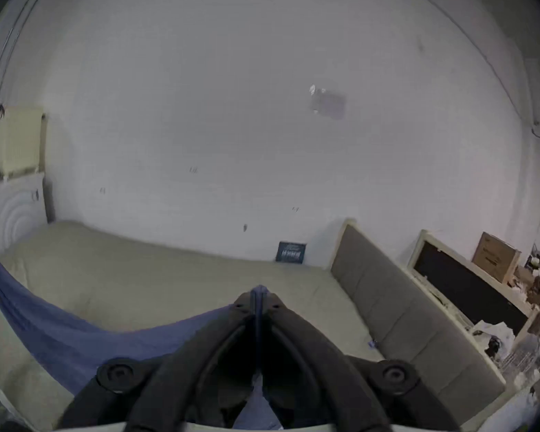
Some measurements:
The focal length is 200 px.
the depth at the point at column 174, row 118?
35.4 in
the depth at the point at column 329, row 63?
34.7 in
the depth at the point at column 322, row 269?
46.9 in
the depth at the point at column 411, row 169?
45.3 in
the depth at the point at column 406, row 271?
25.0 in
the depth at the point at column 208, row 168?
39.9 in
